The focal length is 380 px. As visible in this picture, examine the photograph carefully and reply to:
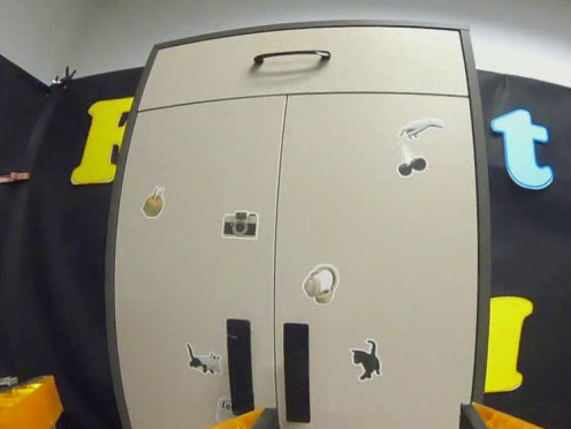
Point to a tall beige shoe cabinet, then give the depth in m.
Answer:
(307, 167), 0.477 m

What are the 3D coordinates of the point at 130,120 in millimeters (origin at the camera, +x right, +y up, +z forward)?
(-261, 176, 557)

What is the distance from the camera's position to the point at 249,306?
455 millimetres

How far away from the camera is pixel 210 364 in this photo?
45.2 cm

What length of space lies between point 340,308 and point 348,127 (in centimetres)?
26.7

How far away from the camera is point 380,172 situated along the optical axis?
1.486 feet

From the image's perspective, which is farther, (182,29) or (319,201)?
(182,29)

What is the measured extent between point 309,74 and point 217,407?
555mm

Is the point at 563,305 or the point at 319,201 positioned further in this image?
the point at 563,305

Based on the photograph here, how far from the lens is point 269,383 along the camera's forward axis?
0.43m

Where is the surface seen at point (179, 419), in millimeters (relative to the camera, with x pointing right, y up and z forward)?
(-175, -326, 450)

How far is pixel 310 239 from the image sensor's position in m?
0.46

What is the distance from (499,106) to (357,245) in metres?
0.87

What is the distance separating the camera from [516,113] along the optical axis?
929 millimetres

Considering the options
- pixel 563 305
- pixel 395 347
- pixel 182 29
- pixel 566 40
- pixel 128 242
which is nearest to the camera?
pixel 395 347

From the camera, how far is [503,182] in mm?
889

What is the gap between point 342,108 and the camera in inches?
19.24

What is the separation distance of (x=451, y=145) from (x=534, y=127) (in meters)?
0.74
